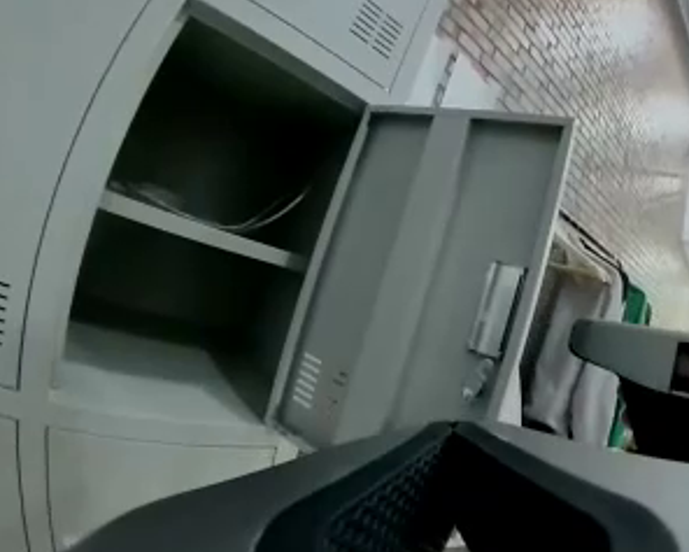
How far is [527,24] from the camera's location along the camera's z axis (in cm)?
107.3

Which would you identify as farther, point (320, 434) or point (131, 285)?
point (131, 285)

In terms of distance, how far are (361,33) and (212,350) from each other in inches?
21.90

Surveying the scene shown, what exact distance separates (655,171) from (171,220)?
134.11 inches

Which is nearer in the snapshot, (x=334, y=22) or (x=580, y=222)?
(x=334, y=22)

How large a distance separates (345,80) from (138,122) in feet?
1.291

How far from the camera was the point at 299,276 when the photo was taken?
0.523 metres

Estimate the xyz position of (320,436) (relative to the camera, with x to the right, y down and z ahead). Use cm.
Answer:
(-3.3, 18.2, 39.8)

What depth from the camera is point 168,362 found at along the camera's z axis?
1.745 feet

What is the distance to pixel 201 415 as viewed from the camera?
40.4 centimetres

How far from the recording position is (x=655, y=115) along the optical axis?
1997mm

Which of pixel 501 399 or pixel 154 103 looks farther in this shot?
pixel 154 103

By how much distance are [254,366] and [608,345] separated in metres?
0.557

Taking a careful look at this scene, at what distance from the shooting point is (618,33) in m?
1.489

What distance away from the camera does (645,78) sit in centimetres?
180.8

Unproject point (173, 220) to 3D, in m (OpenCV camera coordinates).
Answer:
(-0.192, -0.058, 0.392)

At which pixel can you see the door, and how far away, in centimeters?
[427, 280], 33.9 centimeters

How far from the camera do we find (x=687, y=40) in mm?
2620
